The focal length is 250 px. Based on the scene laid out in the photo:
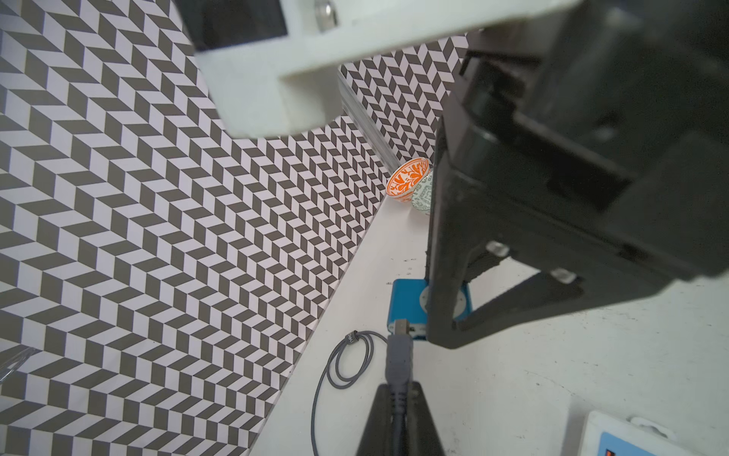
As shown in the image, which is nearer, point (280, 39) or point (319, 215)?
point (280, 39)

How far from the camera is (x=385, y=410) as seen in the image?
75mm

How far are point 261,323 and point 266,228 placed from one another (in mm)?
173

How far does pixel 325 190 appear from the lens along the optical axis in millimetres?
595

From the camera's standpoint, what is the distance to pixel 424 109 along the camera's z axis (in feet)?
1.95

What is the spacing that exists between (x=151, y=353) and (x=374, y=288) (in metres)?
0.36

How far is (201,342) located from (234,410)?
0.13 metres

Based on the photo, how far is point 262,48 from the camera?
61mm

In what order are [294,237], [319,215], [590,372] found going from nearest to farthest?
1. [590,372]
2. [294,237]
3. [319,215]

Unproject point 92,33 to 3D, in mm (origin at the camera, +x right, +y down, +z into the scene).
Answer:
(-395, -265, 344)

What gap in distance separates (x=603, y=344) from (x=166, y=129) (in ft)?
2.07

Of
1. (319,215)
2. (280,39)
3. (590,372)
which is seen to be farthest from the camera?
(319,215)

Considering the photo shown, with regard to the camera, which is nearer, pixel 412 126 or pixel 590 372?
pixel 590 372

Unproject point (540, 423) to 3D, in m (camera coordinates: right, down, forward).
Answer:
(0.147, 0.161, 0.246)

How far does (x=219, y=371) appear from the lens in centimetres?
43.8

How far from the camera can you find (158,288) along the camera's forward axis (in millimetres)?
387

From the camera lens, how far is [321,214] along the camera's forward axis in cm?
58.7

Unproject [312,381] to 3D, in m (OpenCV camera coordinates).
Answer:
(-0.135, 0.230, 0.459)

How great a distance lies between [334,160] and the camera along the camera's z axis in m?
0.61

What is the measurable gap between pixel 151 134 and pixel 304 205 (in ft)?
0.85

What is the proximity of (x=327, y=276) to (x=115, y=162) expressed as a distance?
1.257 feet

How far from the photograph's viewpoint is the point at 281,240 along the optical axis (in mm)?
520

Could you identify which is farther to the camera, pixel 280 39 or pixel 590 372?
pixel 590 372
